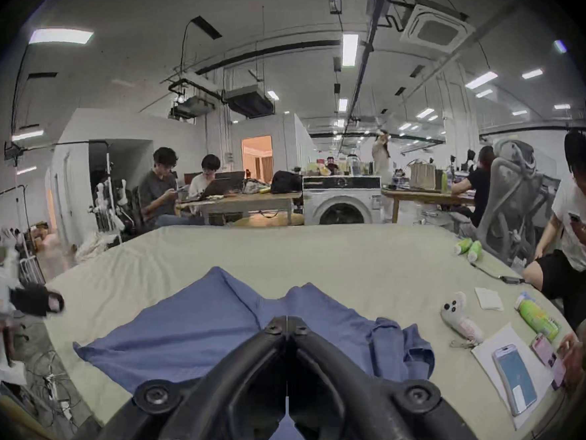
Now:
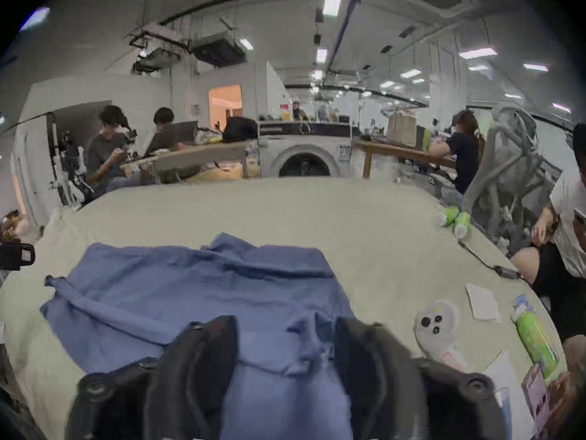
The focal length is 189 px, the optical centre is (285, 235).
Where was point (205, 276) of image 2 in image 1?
[301, 291]
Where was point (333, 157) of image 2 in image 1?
[366, 205]
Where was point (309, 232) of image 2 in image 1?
[361, 265]
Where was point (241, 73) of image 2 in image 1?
[271, 124]
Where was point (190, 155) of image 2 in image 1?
[243, 203]
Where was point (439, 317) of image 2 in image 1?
[455, 301]
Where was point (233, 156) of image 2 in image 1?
[280, 206]
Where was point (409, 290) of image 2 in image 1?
[434, 295]
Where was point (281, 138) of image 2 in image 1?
[322, 190]
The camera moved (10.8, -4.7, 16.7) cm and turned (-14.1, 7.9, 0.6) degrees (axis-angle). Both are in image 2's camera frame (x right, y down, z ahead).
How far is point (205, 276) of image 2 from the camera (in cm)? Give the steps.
Match in image 1: (301, 291)
Lens distortion: too large to triangulate
Estimated depth: about 28.8 cm
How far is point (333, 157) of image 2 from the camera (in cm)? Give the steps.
Match in image 1: (366, 205)
Lens distortion: too large to triangulate
Estimated depth: about 111.2 cm
